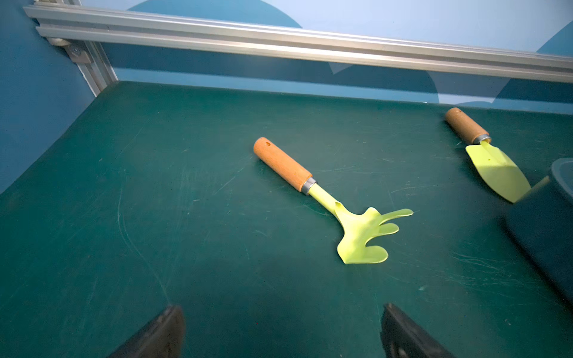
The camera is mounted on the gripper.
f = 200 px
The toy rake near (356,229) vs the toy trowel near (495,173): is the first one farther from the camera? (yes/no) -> no
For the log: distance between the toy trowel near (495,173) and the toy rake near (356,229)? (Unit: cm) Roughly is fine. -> around 22 cm
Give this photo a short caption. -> Small garden tools on a green surface
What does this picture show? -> A small yellow-green hand rake and a matching trowel, both with wooden handles, lie on a scratched dark green surface near a dark bin, with a metal rail and blue wall behind.
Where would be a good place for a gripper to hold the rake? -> Around its wooden handle
